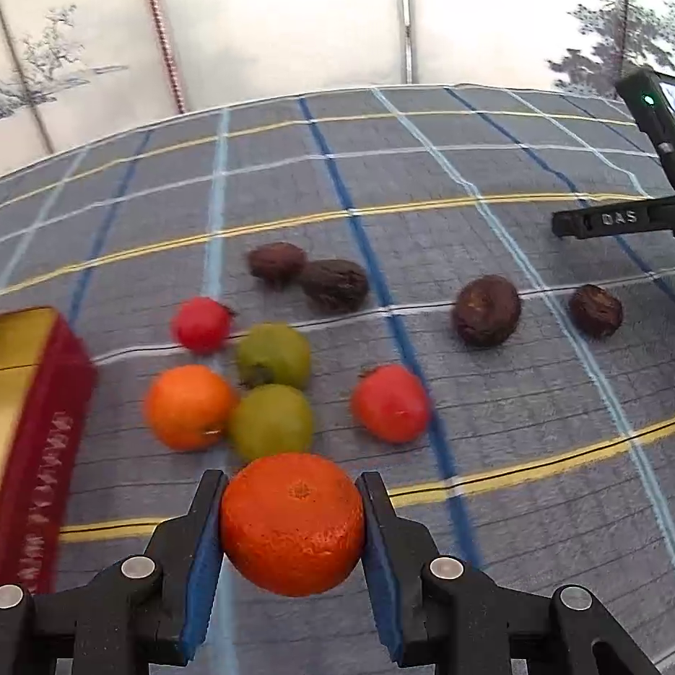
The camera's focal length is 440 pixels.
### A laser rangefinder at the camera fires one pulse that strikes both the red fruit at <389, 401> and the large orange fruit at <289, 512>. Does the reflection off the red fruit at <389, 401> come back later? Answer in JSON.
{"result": "yes"}

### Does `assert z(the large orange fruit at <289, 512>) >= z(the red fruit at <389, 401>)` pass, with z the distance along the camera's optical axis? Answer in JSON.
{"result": "no"}

